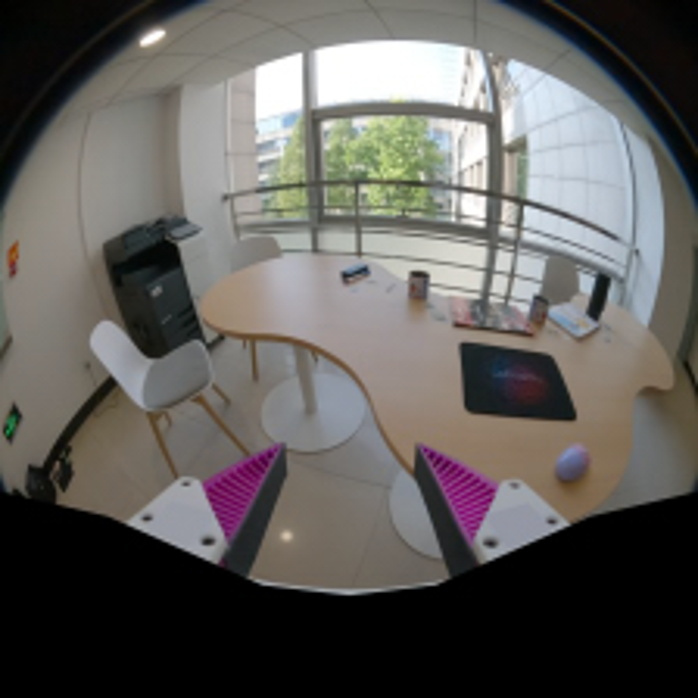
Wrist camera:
> Which of these is closer to the viewer: the black printer at [151, 288] or the small box at [490, 313]?
The small box
> What's the depth to the white chair at [157, 369]?
Approx. 1.102 metres
> Is it the curved wooden table at [359, 328] or the black mouse mat at [515, 381] that's farther from the camera?
The curved wooden table
> Which lies at the greater depth: the spot at pixel [506, 428] or the spot at pixel [391, 537]?
The spot at pixel [391, 537]
